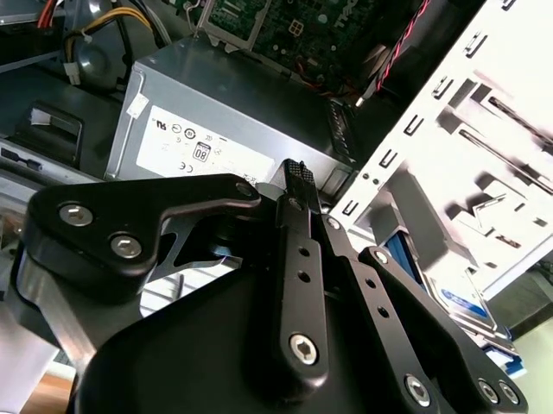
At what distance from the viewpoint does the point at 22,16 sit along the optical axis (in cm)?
25.1

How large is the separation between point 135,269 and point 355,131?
232 mm

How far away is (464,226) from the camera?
0.405 m

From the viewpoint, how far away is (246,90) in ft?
0.768

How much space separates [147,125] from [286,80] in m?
0.155

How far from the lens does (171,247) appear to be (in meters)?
0.094

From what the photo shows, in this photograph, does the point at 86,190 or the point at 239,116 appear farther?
the point at 239,116

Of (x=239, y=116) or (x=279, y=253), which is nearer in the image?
(x=279, y=253)

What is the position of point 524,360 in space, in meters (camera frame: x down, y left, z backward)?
(0.761, -1.220, -1.659)

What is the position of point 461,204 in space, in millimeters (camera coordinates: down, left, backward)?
(-1, -218, -398)

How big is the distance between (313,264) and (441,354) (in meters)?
0.041

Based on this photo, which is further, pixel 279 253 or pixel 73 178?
pixel 73 178

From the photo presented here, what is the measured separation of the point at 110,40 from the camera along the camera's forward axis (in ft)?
1.032

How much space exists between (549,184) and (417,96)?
0.290 metres

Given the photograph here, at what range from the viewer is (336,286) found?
0.102 metres

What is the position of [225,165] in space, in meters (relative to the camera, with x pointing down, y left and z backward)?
(-0.025, 0.031, -0.214)

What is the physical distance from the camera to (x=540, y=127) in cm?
34.7

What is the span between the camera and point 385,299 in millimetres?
91

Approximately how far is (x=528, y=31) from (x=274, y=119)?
26.6 cm

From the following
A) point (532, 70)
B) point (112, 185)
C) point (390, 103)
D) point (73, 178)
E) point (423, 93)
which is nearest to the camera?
point (112, 185)

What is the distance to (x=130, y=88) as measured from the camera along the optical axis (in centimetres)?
18.9

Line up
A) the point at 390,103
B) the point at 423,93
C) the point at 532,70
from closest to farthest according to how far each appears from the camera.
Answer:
the point at 423,93 → the point at 390,103 → the point at 532,70

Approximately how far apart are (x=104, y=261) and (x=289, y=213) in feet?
0.204
